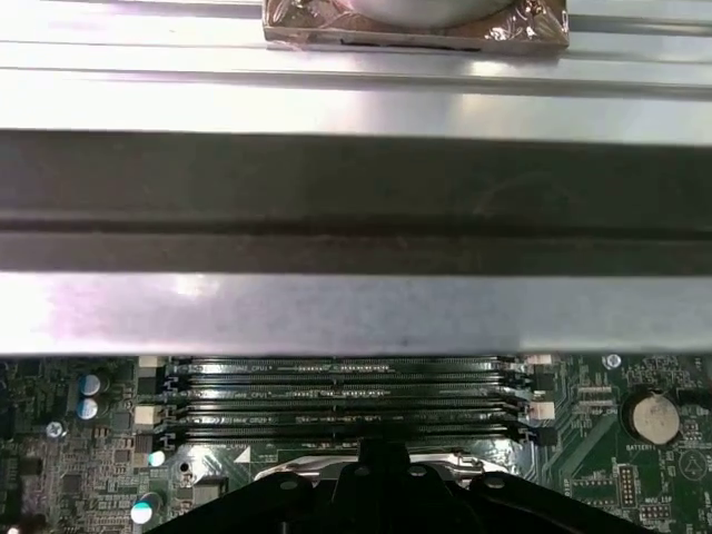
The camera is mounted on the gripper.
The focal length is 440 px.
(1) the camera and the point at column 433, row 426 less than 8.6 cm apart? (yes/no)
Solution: No.
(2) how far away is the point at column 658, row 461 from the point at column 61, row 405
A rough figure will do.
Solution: 25 cm.
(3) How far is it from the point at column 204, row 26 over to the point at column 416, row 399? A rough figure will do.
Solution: 21 cm.
